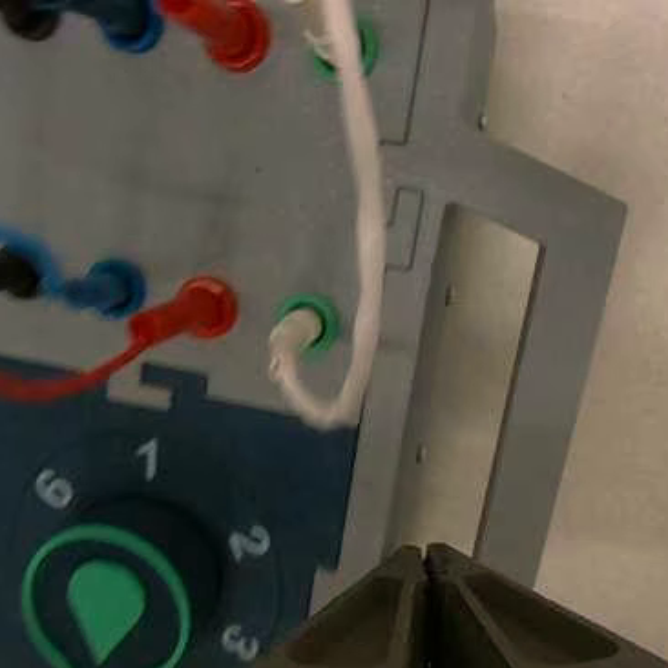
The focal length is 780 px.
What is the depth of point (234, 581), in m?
0.20
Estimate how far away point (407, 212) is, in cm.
16.5
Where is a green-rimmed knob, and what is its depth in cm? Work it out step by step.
Pixel: (121, 583)
Edge pixels: (33, 557), (175, 665)
Apparent span = sqrt((175 - 33)^2 + (665 - 557)^2) = 178 px
Actual span ≈ 4.2 cm
Depth = focal length * actual span / apparent span = 780 * 4.2 / 178 = 18.4 cm
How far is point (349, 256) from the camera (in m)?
0.17
